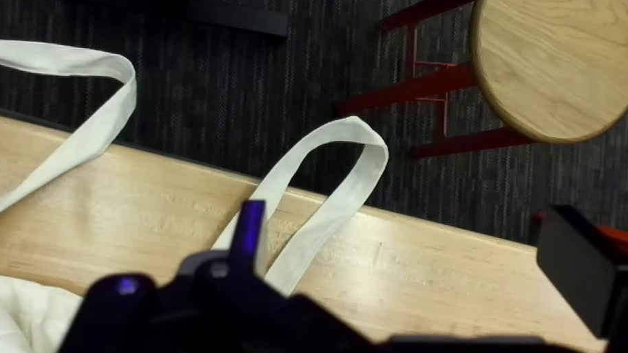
**Question:** How far is pixel (119, 99) away from the stool located at (560, 43) in centimeters? Leave out the unit.
**Answer:** 74.0

**Question:** How far is pixel (256, 281) away from pixel (231, 3) in centimeters? Leave out the unit.
**Answer:** 124.9

**Question:** How far is pixel (445, 3) away from pixel (182, 166) in centimeters? Leave out the unit.
**Answer:** 86.3

**Question:** How far is pixel (344, 68) away from pixel (412, 106) in centimeters? Leave out the unit.
**Answer:** 23.2

**Question:** Compare the depth of the stool located at (560, 43) and pixel (119, 99); which is closer to the camera?
**Answer:** pixel (119, 99)

**Question:** Could you estimate how far pixel (231, 3) is from the camera in centimeters? Leave out the unit.
**Answer:** 125.4

**Question:** At what distance from the camera does pixel (412, 106) appear in centimeters? Leave out the unit.
**Answer:** 144.5

